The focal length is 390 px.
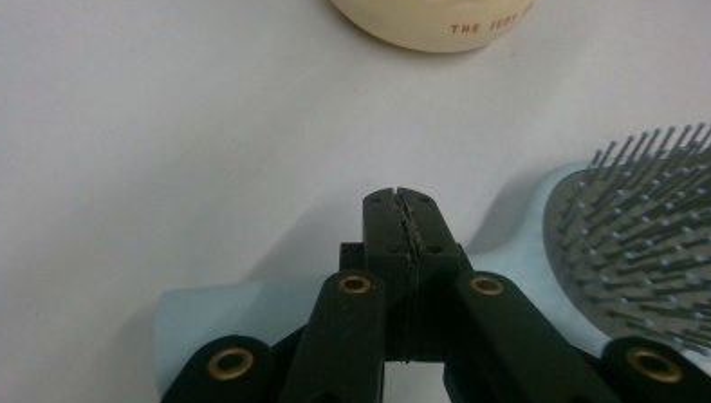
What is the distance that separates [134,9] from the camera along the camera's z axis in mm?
163

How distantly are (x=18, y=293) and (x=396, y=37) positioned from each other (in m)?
0.154

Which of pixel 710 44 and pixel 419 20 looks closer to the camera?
pixel 419 20

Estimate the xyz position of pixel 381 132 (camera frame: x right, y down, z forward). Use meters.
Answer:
(0.010, -0.027, 0.153)

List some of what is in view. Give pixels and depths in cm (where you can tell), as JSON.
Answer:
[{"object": "cream container", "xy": [430, 11], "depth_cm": 14.7}, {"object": "light-blue hairbrush", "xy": [663, 243]}]

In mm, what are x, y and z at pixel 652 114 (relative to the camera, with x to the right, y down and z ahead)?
(139, -41, 179)

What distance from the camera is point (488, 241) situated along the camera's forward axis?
0.459 feet

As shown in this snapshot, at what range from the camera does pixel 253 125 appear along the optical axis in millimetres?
147

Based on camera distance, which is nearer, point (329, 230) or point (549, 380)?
point (549, 380)

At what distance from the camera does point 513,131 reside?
163 millimetres

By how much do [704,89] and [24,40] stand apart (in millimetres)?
305

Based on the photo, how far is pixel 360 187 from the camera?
142 millimetres

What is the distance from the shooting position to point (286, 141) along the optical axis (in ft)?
0.478

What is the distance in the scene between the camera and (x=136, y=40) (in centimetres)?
15.7

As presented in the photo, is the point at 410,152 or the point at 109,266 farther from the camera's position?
the point at 410,152

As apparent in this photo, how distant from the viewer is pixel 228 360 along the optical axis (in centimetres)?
5.7

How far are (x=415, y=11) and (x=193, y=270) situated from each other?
0.122 meters

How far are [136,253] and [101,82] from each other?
0.236 feet
